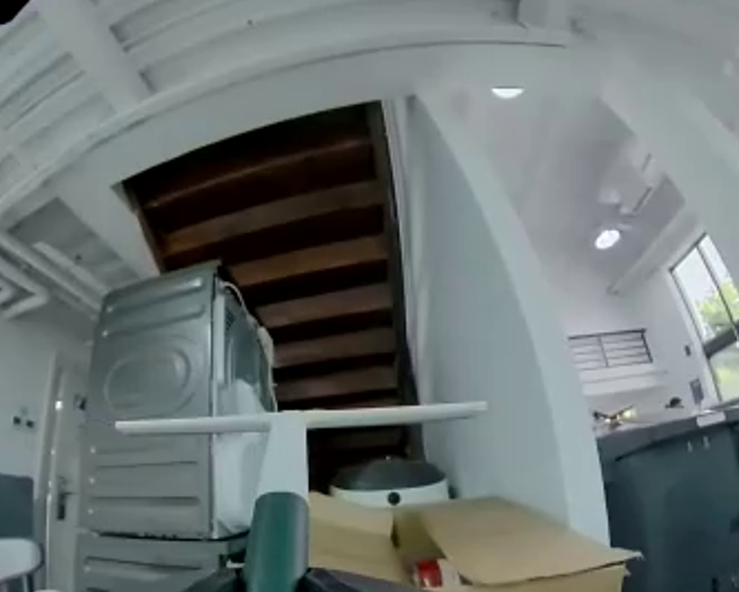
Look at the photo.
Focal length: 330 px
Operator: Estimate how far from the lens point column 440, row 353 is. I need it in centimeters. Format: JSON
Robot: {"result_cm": 168.2}
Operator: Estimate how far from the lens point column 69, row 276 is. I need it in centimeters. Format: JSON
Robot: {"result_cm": 154.7}
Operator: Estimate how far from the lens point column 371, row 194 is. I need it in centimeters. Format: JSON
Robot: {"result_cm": 171.4}
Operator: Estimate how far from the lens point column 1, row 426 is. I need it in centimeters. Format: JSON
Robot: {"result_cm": 117.2}
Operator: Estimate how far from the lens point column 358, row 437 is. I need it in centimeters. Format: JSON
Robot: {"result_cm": 236.8}
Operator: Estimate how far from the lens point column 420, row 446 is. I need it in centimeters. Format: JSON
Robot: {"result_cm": 224.0}
